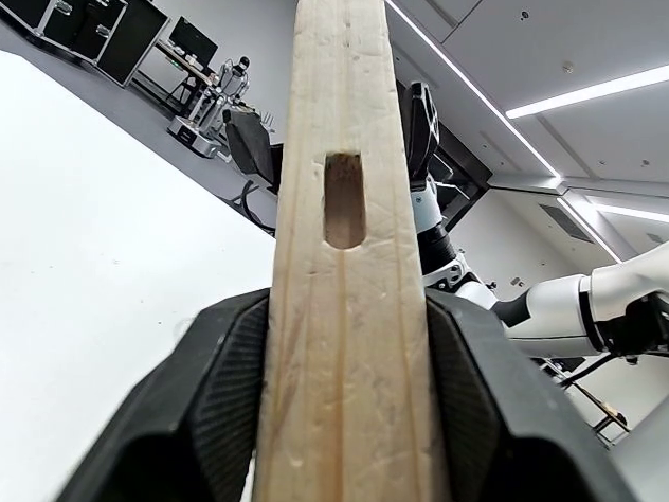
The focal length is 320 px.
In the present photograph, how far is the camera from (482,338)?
61 mm

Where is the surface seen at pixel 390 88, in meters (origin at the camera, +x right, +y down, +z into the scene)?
(0.019, -0.056, 0.116)

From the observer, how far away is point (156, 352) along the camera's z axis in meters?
0.248

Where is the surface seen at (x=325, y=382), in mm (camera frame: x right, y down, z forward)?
(-2, 30, 70)

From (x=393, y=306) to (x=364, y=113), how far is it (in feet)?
0.221

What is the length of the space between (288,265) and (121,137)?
2.043 feet

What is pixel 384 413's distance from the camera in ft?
0.222

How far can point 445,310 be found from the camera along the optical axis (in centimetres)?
7.1

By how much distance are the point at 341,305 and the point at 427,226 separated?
0.749 feet

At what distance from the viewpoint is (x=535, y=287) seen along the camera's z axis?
30.6cm

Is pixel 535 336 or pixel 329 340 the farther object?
pixel 535 336

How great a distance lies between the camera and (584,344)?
0.856 feet

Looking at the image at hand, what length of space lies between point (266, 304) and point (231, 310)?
11 millimetres

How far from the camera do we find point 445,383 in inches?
2.58

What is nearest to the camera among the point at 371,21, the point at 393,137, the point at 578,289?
the point at 393,137

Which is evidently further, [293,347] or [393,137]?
[393,137]

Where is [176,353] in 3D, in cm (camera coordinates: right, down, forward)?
(-3.0, 1.9, 6.0)

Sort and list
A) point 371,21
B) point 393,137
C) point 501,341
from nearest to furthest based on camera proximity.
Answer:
1. point 501,341
2. point 393,137
3. point 371,21

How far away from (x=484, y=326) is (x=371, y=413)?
0.100 ft

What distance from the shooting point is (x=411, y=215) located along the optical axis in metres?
0.091

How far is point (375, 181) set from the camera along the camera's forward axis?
9.6cm

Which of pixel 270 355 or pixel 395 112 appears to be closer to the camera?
pixel 270 355

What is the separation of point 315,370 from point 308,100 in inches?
3.51
